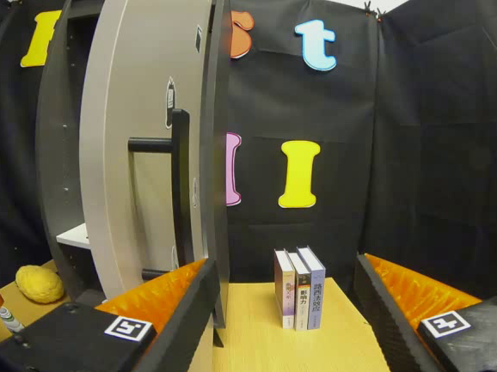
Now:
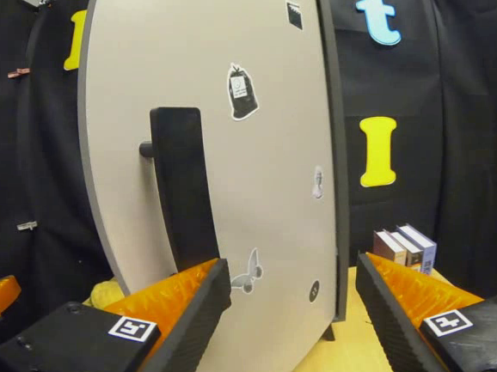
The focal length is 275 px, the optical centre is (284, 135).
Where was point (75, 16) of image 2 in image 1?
[39, 16]
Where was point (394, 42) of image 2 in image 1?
[328, 68]
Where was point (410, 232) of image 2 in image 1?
[306, 254]
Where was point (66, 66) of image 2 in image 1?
[23, 63]
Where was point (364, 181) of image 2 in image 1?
[281, 202]
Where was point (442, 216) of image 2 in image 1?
[365, 243]
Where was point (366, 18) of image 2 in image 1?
[303, 42]
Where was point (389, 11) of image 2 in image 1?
[329, 36]
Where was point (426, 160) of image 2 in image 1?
[351, 187]
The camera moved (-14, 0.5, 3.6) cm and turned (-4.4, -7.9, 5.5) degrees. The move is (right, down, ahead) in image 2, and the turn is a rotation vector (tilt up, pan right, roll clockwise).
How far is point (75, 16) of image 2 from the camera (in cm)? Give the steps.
Same point in image 1: (39, 16)
Lens distortion: too large to triangulate
Depth by eye ≈ 73.5 cm
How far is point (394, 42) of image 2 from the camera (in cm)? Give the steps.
Same point in image 1: (328, 68)
Lens distortion: too large to triangulate
Depth by eye ≈ 95.6 cm
